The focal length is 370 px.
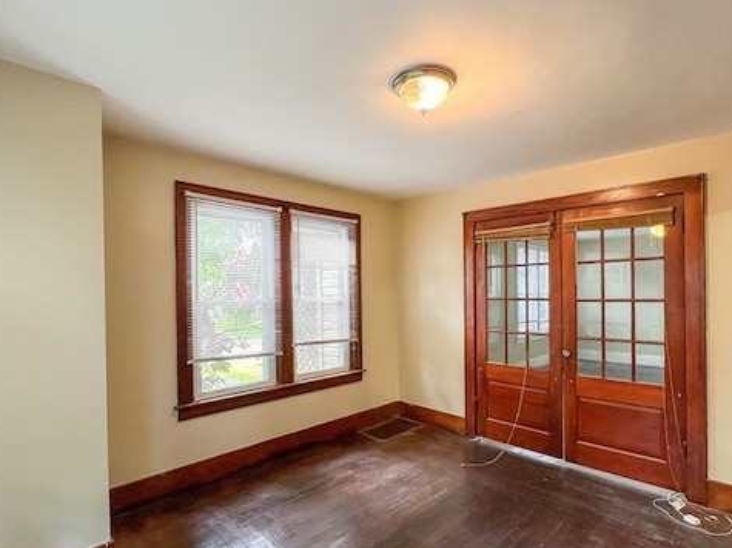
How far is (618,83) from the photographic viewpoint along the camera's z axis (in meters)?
2.02

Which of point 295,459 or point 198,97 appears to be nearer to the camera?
point 198,97

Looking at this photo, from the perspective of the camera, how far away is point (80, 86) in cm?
199

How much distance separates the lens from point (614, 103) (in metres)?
2.23

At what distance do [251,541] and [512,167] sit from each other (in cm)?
343

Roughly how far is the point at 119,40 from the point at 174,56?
21 centimetres

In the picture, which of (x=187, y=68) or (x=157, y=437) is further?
(x=157, y=437)

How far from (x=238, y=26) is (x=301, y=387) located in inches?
114

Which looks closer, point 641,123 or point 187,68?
point 187,68

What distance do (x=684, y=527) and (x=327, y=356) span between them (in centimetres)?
299

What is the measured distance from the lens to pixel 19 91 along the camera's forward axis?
1.81 meters

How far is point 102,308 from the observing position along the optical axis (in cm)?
198

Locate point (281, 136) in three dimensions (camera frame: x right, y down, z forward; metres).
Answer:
(-0.59, -0.95, 2.65)

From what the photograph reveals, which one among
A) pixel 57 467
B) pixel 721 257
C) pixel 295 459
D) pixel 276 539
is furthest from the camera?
pixel 295 459

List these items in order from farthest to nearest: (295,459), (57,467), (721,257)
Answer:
(295,459), (721,257), (57,467)

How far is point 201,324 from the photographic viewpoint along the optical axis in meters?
2.96

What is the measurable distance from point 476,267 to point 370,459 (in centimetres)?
213

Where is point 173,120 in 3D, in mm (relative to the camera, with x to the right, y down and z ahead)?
(-1222, -957, 2402)

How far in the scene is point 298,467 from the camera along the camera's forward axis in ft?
10.1

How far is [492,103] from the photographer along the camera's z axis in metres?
2.22

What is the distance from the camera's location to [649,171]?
115 inches

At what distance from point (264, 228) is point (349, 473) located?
225cm

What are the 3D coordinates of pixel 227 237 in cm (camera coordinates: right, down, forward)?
(-119, -29, 318)
